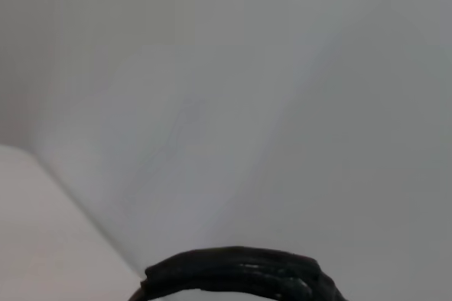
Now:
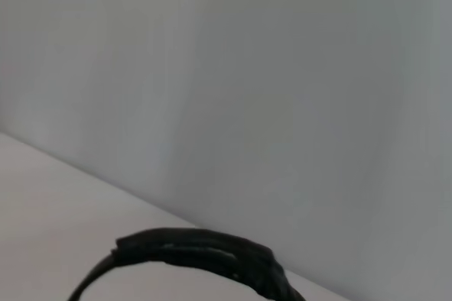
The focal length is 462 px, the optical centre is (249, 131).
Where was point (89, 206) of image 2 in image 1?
[99, 289]
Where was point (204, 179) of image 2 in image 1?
[230, 298]
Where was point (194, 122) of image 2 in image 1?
[238, 231]
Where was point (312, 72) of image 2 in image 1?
[391, 237]
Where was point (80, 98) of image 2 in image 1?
[125, 154]
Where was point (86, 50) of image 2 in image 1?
[147, 109]
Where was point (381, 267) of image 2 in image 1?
out of view
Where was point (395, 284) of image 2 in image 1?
out of view
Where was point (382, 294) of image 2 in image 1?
out of view
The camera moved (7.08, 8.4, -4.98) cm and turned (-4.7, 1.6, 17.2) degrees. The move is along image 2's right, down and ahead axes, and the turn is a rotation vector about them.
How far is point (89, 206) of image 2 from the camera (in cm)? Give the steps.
Same point in image 1: (99, 289)
Lens distortion: small
Corrected for the turn = (99, 289) rotated by (4.7, -1.6, -17.2) degrees = (136, 287)
Shift in y = 287 − 206 = 81 px
Pixels from centre = 287 − 131 = 156 px
Depth = (focal length × move down − pixels from centre × move ahead) / shift = (462 × 8.4 − 156 × (-4.98)) / 81 = (3880.8 − (-776.88)) / 81 = 4657.68 / 81 = 57.5 cm
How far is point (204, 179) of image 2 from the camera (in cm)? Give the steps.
Same point in image 1: (230, 298)
Lens distortion: small
Corrected for the turn = (230, 298) rotated by (4.7, -1.6, -17.2) degrees = (261, 257)
Shift in y = 257 − 179 = 78 px
Pixels from centre = 257 − 131 = 126 px
Depth = (focal length × move down − pixels from centre × move ahead) / shift = (462 × 8.4 − 126 × (-4.98)) / 78 = (3880.8 − (-627.48)) / 78 = 4508.28 / 78 = 57.8 cm
